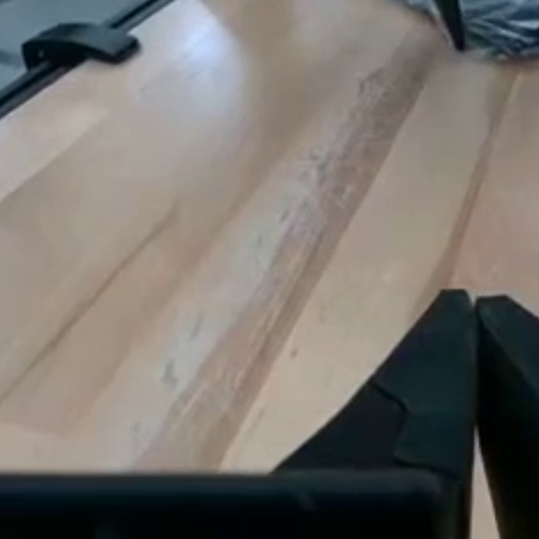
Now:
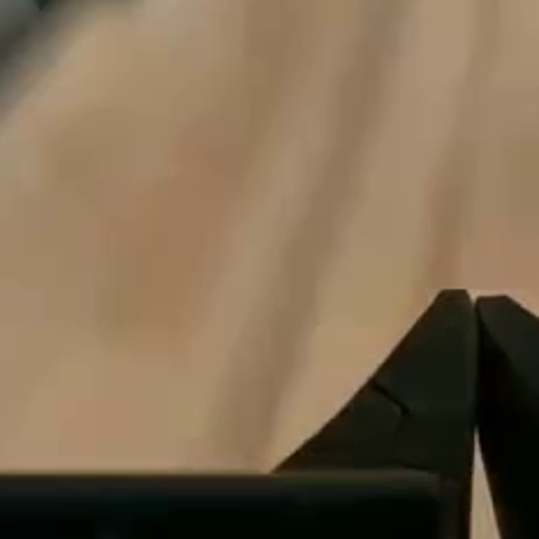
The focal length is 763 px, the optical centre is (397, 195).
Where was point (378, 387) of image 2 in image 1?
on the gripper
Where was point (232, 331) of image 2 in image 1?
[150, 409]
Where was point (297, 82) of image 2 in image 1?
[280, 158]
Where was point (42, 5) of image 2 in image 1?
[32, 65]
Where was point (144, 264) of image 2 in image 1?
[67, 324]
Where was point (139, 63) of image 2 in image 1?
[117, 125]
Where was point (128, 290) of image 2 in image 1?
[40, 349]
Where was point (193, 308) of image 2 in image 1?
[110, 378]
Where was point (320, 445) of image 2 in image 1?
on the gripper
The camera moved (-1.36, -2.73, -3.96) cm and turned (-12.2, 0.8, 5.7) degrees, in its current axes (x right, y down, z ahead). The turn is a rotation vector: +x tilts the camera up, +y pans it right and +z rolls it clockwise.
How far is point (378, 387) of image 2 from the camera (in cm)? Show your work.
Same point in image 1: it moves with the camera, so can't triangulate
Estimated depth ≈ 7.6 cm
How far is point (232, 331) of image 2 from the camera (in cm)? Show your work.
Same point in image 1: (150, 409)
Lens distortion: small
With the camera's turn undone = (150, 409) rotated by (12.2, -0.8, -5.7) degrees = (162, 265)
Disparity in x = 162 - 232 = -70 px
Pixels from centre = 162 - 397 = -235 px
Depth = (focal length · move right - pixels from centre · move ahead) / disparity = (763 · (-1.36) - (-235) · (-3.96)) / (-70) = (-1037.68 - 930.6) / (-70) = -1968.28 / (-70) = 28.1 cm
